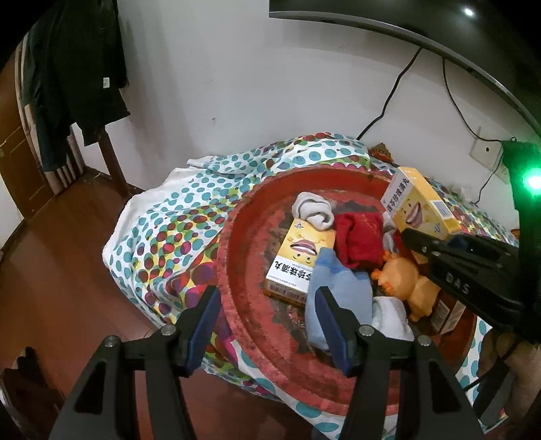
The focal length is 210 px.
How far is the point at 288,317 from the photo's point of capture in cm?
18.3

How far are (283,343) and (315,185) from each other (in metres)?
0.23

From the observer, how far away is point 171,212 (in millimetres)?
434

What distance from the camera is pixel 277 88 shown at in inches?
17.30

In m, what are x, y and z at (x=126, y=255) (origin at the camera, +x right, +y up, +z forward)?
(-0.296, -0.045, 0.366)

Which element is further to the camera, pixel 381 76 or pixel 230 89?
pixel 230 89

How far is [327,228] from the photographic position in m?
0.22

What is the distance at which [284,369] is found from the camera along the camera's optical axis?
14.8 cm

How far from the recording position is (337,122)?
0.43 metres

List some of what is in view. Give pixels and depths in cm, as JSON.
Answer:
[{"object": "polka-dot cloth", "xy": [189, 216], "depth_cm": 41.0}, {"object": "grey-white rolled sock", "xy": [312, 208], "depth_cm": 22.3}, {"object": "white sock", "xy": [388, 318], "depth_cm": 13.6}, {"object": "orange toy pig", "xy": [409, 281], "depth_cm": 16.5}, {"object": "tray", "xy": [250, 210], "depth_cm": 24.8}, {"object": "red sock", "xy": [358, 238], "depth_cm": 18.8}]

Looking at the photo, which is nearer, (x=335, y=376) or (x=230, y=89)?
(x=335, y=376)

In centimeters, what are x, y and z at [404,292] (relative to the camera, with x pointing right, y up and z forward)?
(13.4, -5.7, 16.4)

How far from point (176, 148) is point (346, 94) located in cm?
67.6

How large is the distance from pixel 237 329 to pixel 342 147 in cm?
39.6

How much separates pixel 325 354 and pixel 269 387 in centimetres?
5.8

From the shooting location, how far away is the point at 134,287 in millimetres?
347

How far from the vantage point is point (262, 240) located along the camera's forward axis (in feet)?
0.81

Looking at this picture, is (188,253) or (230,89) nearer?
(188,253)
